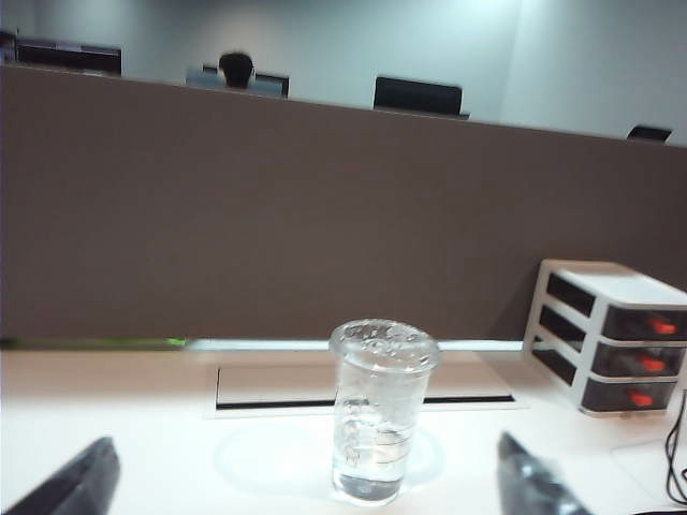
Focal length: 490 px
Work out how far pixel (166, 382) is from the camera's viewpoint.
approximately 58.5 centimetres
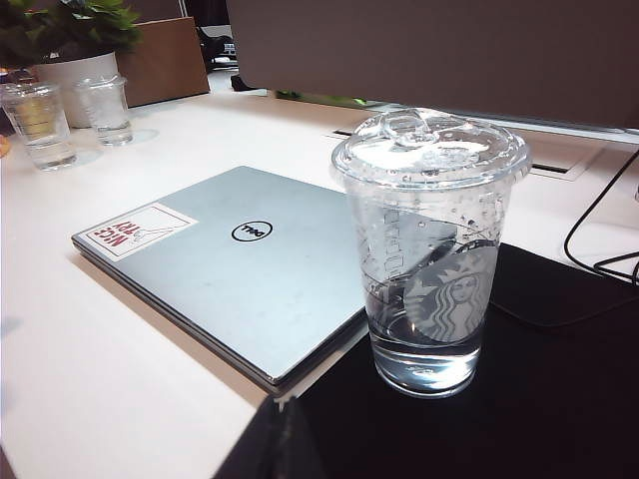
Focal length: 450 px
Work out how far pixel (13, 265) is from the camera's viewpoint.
approximately 47.2 centimetres
